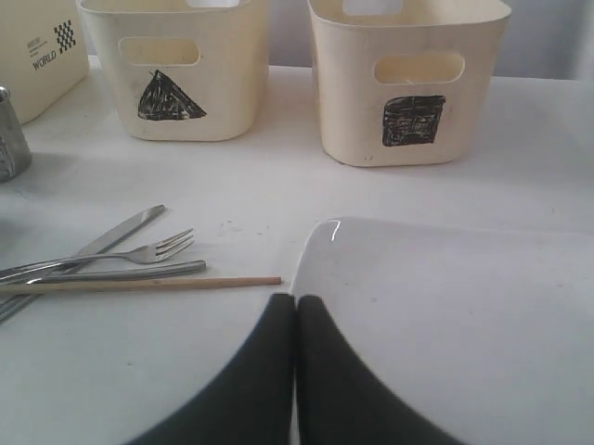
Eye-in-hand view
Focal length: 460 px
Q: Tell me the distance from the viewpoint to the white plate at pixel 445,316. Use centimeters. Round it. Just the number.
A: 33
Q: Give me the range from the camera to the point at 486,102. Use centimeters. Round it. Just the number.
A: 61
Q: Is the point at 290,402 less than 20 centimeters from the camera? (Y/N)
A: Y
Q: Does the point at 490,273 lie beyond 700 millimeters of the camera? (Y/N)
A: N
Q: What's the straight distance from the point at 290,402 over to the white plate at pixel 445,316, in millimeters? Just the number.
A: 263
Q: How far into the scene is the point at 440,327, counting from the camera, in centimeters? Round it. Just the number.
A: 32
